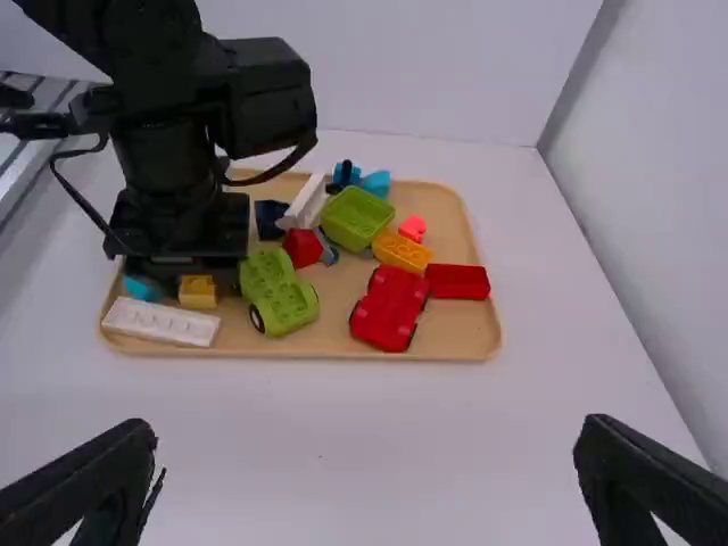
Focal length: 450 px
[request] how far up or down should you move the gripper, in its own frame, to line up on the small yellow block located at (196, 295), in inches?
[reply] down 4.7
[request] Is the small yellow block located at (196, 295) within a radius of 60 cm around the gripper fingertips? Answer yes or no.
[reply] Yes.
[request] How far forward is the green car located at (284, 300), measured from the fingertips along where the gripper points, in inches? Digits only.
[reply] 11.7
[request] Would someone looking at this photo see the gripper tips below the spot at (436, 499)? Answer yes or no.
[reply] No.
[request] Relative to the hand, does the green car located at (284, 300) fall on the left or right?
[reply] left
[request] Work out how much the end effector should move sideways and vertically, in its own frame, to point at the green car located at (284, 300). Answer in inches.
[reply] left 3.1, down 5.1
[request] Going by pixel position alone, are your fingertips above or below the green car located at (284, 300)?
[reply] Below.
